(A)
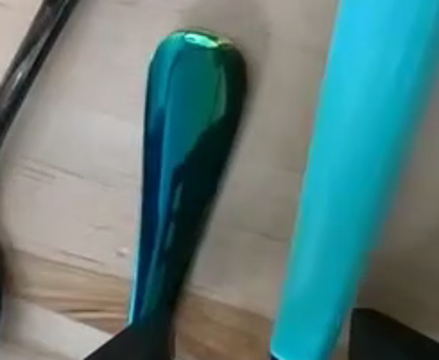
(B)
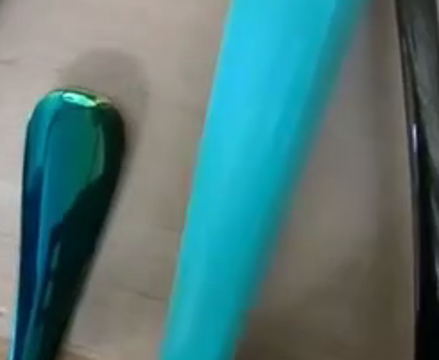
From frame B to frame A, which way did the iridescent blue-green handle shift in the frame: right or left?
right

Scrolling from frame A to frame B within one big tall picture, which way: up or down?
up

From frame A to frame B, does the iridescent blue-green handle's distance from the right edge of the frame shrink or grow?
grow

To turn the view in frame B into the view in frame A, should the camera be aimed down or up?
down

